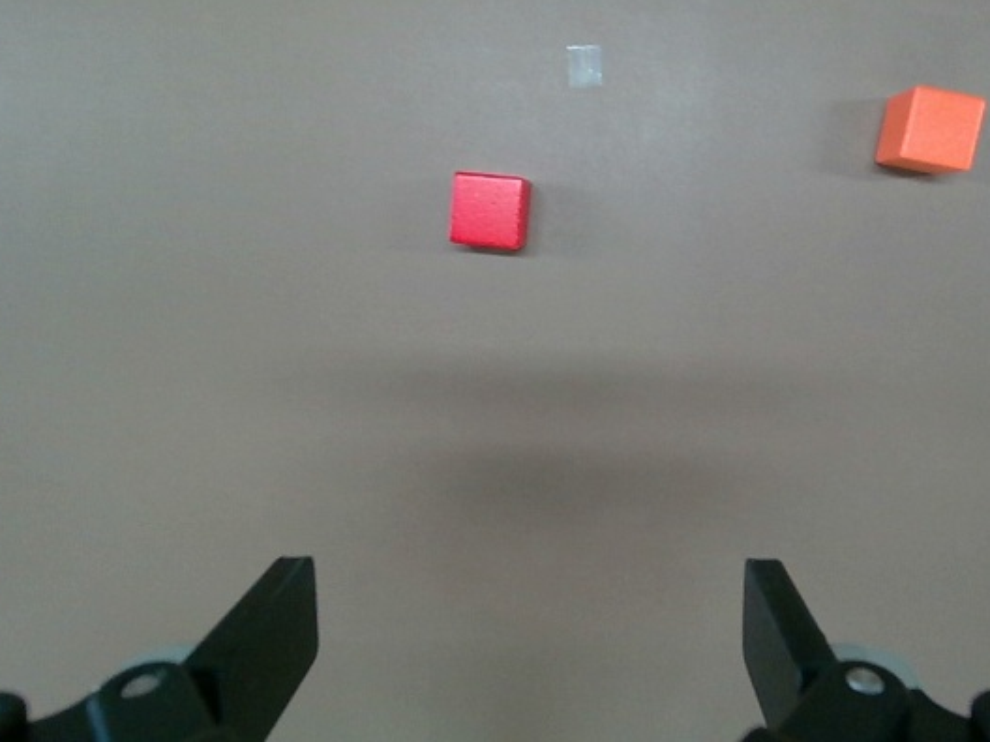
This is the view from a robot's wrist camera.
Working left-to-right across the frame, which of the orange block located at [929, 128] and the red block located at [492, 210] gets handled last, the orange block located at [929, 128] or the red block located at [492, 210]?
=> the orange block
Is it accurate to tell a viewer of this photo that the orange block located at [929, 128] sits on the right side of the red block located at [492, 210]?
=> yes
